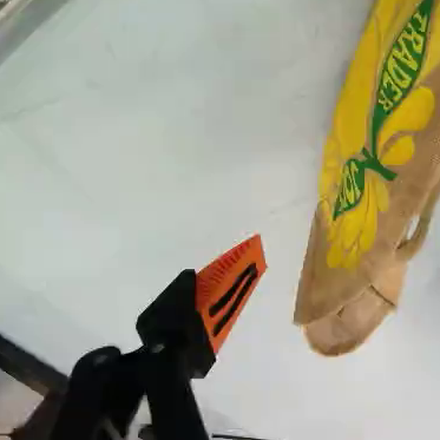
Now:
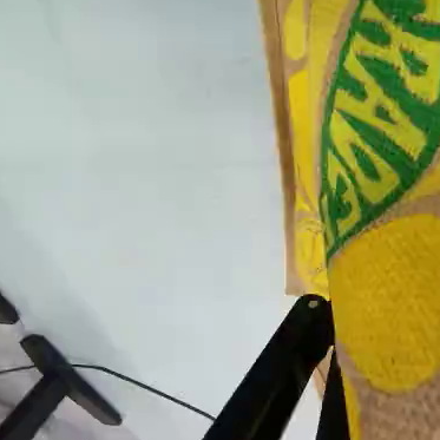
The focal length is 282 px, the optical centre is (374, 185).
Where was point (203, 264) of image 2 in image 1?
[263, 319]
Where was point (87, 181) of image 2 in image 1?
[134, 280]
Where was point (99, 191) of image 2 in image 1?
[148, 285]
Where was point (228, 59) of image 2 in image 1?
[204, 124]
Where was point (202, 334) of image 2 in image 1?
[289, 380]
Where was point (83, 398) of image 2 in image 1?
out of view
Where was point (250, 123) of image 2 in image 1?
[250, 175]
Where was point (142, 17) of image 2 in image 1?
[113, 117]
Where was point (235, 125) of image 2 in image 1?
[237, 183]
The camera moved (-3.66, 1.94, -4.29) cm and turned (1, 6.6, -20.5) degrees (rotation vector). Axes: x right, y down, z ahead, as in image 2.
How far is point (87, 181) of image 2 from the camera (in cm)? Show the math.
Match in image 1: (134, 280)
Lens distortion: too large to triangulate
Depth ≈ 64.8 cm
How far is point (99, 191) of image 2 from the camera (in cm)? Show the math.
Match in image 1: (148, 285)
Lens distortion: small
Without the rotation = (148, 285) rotated by (-1, -6.6, 20.5) degrees = (63, 200)
Parallax in x = 63 − 99 = -36 px
Pixels from centre = 63 − 374 = -311 px
Depth = (focal length × move right − pixels from centre × move ahead) / parallax = (282 × (-3.66) − (-311) × (-4.29)) / (-36) = (-1032.12 − 1334.19) / (-36) = -2366.31 / (-36) = 65.7 cm
